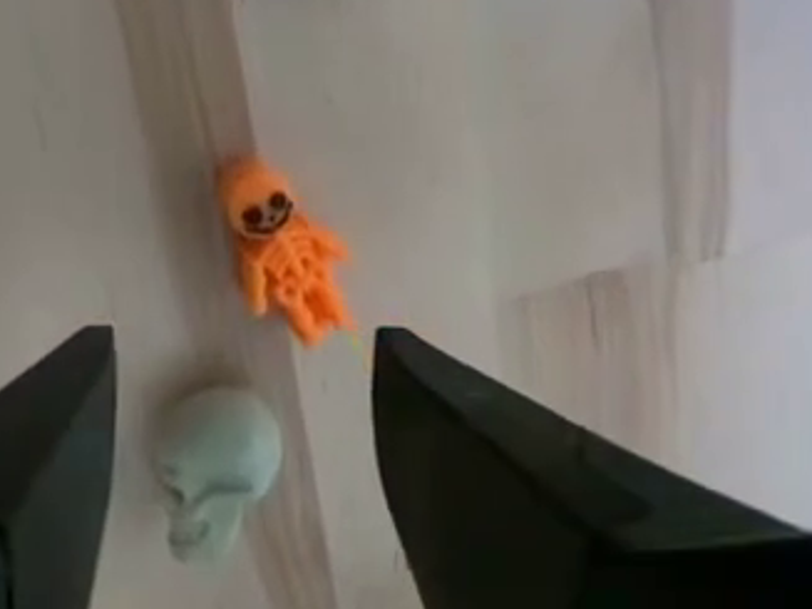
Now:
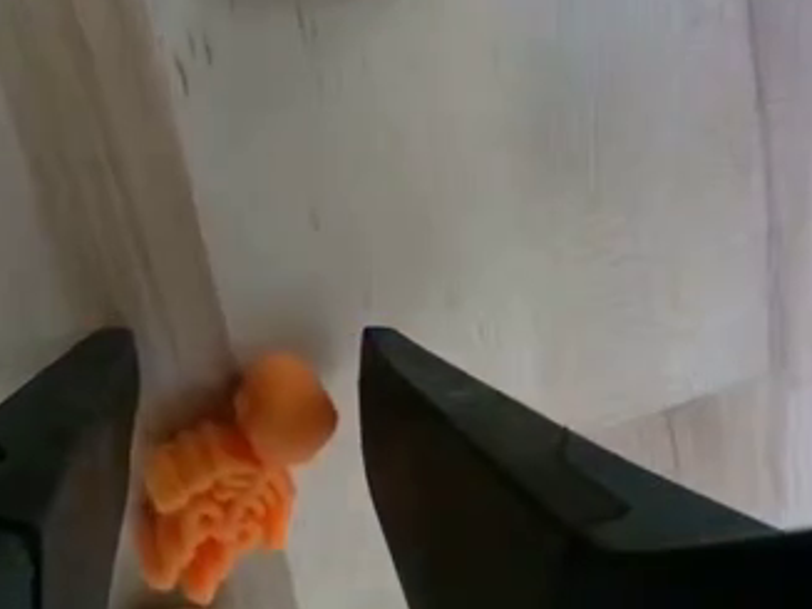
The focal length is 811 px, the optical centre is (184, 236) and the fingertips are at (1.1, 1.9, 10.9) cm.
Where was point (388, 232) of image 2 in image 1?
[385, 126]
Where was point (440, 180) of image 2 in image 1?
[423, 86]
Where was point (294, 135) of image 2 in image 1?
[317, 38]
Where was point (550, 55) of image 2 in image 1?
out of view
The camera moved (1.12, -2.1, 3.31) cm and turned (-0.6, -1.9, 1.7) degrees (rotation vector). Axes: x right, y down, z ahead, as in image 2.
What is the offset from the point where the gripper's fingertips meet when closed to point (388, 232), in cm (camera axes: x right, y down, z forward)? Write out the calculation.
Match in image 1: (385, 126)
Lens distortion: small
Corrected for the turn = (385, 126) rotated by (0.6, 1.9, -1.7) degrees = (411, 110)
Parallax in y = 110 - 232 = -122 px
Pixels from centre = 110 - 236 = -126 px
Depth = (focal length · move down - pixels from centre · move ahead) / parallax = (811 · (-2.1) - (-126) · 3.31) / (-122) = (-1703.1 - (-417.06)) / (-122) = -1286.04 / (-122) = 10.5 cm
Right of the camera = (x - centre x) · depth / focal length = (388 - 184) · 10.5 / 811 = 2.6 cm
Down from the camera = (y - centre y) · depth / focal length = (232 - 236) · 10.5 / 811 = -0.1 cm
From the fingertips = (right, down, depth) - fingertips = (2.6, -0.1, 10.5) - (1.1, 1.9, 10.9) = (1.5, -2.0, -0.4) cm
Would closing now pinch that exact spot? no
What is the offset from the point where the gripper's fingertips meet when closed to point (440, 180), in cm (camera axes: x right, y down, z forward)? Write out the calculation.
Match in image 1: (423, 86)
Lens distortion: small
Corrected for the turn = (423, 86) rotated by (0.6, 1.9, -1.7) degrees = (448, 68)
Parallax in y = 68 - 180 = -112 px
Pixels from centre = 68 - 236 = -168 px
Depth = (focal length · move down - pixels from centre · move ahead) / parallax = (811 · (-2.1) - (-168) · 3.31) / (-112) = (-1703.1 - (-556.08)) / (-112) = -1147.02 / (-112) = 10.2 cm
Right of the camera = (x - centre x) · depth / focal length = (440 - 184) · 10.2 / 811 = 3.2 cm
Down from the camera = (y - centre y) · depth / focal length = (180 - 236) · 10.2 / 811 = -0.7 cm
From the fingertips = (right, down, depth) - fingertips = (3.2, -0.7, 10.2) - (1.1, 1.9, 10.9) = (2.1, -2.6, -0.7) cm
Would closing now pinch that exact spot? no
